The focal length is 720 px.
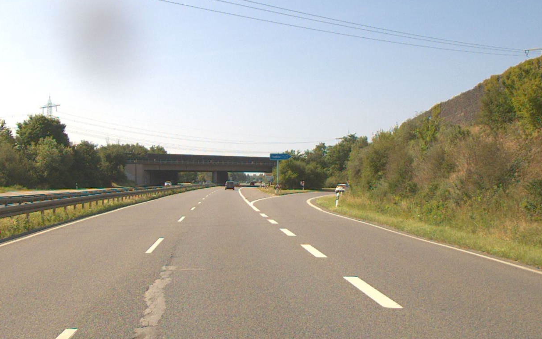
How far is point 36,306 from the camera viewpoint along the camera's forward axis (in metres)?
8.59

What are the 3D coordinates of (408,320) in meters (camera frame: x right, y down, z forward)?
(1.58, 1.66, 8.34)

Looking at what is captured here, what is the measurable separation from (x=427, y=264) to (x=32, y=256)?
7.96 metres

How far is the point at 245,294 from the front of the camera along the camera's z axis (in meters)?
9.95

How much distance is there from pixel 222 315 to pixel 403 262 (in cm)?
727

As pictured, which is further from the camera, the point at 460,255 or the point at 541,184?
the point at 541,184

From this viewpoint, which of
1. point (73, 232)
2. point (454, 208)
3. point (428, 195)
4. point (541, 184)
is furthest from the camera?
point (428, 195)

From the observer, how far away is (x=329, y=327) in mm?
7814

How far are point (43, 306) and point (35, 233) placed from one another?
1243 centimetres

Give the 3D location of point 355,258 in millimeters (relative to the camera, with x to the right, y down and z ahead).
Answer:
(1791, 1803, 15399)

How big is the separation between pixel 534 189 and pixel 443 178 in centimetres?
1310

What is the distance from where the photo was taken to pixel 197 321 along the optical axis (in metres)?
7.87

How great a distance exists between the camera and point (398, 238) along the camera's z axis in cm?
2180

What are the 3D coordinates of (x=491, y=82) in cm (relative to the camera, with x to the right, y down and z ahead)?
(1222, -461, 4059)

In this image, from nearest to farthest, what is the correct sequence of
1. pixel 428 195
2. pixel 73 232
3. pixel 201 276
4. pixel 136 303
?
pixel 136 303 → pixel 201 276 → pixel 73 232 → pixel 428 195

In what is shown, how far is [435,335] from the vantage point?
7.52 meters

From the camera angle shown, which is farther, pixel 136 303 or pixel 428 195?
pixel 428 195

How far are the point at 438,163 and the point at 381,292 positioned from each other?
1130 inches

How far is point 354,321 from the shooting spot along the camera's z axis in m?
8.20

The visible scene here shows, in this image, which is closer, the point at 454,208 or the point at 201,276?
the point at 201,276

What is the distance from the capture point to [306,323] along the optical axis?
791cm

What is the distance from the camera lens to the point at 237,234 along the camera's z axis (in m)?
21.5

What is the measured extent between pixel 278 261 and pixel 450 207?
1595cm
